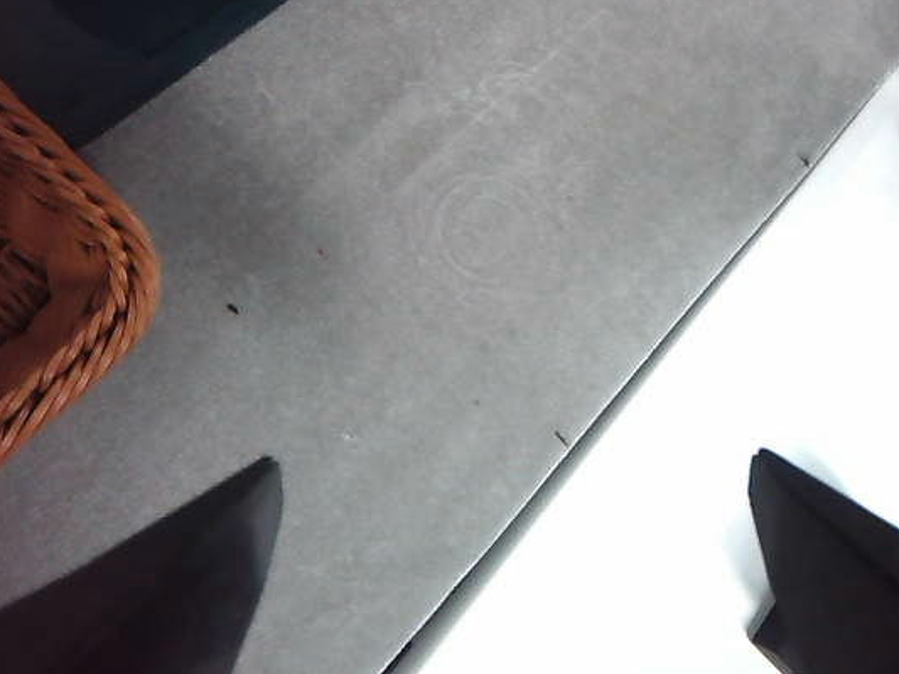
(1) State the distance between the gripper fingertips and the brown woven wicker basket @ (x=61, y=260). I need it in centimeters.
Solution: 21.9
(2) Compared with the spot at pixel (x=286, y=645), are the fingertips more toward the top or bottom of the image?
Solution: top
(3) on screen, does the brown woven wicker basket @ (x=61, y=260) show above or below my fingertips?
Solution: above
